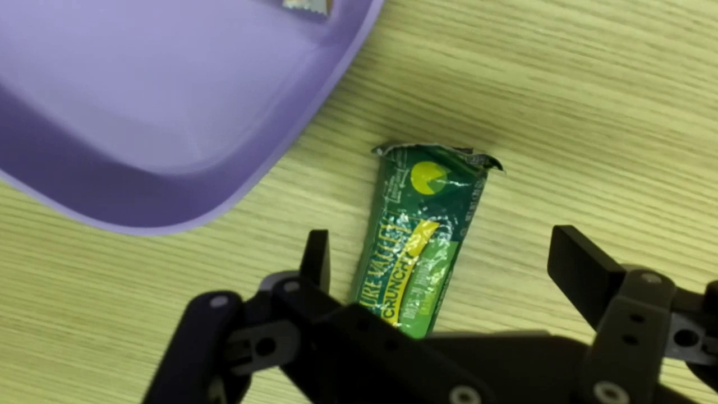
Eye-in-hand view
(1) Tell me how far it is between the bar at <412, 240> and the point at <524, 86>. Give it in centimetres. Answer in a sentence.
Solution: As the crow flies, the bar at <412, 240> to the point at <524, 86> is 7.7 cm.
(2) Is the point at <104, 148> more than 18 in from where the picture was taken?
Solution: No
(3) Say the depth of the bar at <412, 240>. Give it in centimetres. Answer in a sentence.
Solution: The estimated depth of the bar at <412, 240> from the camera is 16.9 cm.
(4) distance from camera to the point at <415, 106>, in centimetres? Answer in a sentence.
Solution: The distance between the lens and the point at <415, 106> is 17.2 cm.
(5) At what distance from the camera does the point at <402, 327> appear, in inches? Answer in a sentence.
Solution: The distance between the lens and the point at <402, 327> is 7.4 in.
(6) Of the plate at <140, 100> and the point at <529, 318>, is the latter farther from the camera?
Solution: Yes
